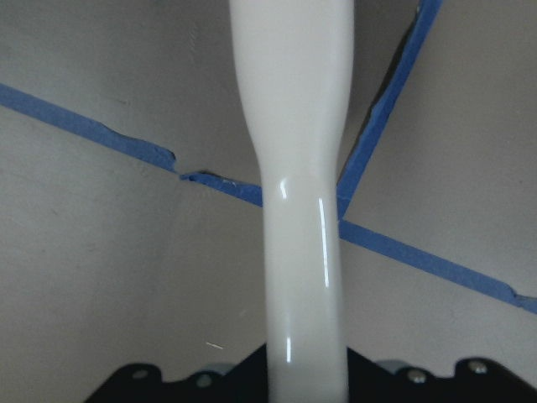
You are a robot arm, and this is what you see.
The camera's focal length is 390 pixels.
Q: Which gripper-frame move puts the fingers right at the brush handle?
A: left 0.5 cm, up 11.2 cm, back 2.4 cm
